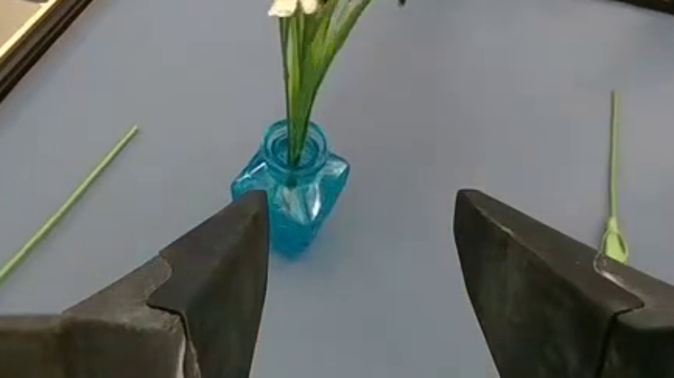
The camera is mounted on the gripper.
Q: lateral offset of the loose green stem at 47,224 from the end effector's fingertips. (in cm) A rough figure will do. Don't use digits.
twenty-three centimetres left
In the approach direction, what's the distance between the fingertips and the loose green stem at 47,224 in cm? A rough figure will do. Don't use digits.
twenty-seven centimetres
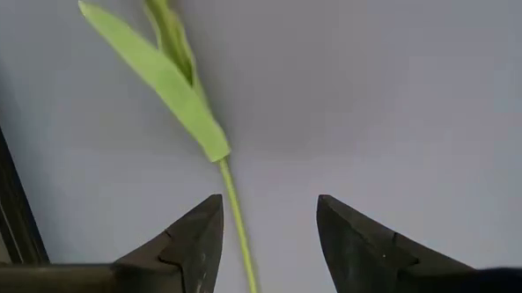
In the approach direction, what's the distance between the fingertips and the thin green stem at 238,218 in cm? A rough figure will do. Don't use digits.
seven centimetres
